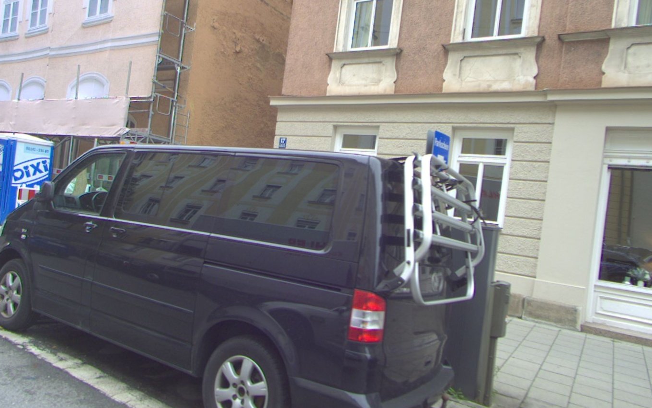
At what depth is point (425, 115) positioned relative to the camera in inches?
375

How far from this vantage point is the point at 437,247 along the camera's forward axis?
2753 millimetres

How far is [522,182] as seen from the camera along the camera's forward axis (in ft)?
28.1

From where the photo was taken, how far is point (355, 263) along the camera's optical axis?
2750 millimetres

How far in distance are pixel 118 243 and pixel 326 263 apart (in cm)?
199

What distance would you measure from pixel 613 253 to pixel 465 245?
1075cm

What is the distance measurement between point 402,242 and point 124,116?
999cm

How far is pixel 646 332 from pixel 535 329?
1857mm

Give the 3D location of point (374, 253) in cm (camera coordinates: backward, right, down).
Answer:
(-269, 27, 27)

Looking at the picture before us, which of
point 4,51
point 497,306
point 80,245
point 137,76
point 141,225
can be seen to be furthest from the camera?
point 4,51

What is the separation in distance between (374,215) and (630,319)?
7122mm

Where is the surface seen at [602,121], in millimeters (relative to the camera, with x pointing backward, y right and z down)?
(-7998, 4481, -1294)

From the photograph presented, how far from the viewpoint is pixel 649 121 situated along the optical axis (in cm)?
769

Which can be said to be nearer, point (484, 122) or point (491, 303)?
point (491, 303)

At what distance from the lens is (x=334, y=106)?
417 inches

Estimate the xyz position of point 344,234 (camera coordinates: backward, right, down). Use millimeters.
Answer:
(-2797, 104, 172)

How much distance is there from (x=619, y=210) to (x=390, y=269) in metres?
12.2

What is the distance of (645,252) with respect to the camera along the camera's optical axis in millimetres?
12238

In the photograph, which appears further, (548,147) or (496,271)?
(548,147)

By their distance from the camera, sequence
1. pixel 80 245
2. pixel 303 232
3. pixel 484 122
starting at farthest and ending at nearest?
pixel 484 122
pixel 80 245
pixel 303 232

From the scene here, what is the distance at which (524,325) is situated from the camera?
25.2 feet

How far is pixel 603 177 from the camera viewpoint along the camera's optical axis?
26.5 ft

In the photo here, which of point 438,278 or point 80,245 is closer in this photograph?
point 438,278
